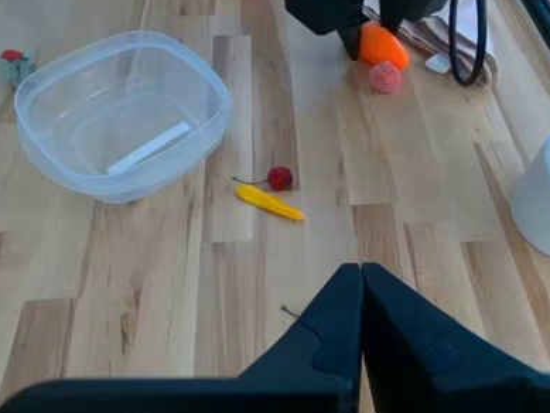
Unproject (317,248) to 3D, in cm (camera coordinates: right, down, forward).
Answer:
(3.6, 3.4, 38.0)

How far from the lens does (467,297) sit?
35.1 cm

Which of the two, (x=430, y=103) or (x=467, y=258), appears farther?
(x=430, y=103)

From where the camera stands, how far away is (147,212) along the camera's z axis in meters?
0.404

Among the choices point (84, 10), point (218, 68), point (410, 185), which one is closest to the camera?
point (410, 185)

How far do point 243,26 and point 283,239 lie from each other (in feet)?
0.961

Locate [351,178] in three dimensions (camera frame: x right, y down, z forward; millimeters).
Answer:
(71, -25, 419)

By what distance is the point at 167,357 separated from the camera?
0.337 meters

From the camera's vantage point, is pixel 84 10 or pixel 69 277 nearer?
pixel 69 277

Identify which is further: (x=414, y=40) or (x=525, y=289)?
(x=414, y=40)

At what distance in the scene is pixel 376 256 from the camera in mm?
373

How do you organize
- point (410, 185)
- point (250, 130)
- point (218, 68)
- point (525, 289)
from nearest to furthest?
1. point (525, 289)
2. point (410, 185)
3. point (250, 130)
4. point (218, 68)

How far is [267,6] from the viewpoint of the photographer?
569 mm

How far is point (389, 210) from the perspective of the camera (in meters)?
0.399

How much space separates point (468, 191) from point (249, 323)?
0.228 m

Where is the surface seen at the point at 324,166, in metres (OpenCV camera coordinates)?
(0.047, -0.037, 0.427)

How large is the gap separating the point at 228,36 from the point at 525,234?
382 mm

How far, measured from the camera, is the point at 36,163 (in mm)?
419

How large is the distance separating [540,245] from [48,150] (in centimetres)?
44.3

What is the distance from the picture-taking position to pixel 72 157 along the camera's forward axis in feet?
1.440

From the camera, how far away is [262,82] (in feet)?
1.614

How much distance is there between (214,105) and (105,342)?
0.796ft

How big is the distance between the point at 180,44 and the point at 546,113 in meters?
0.399
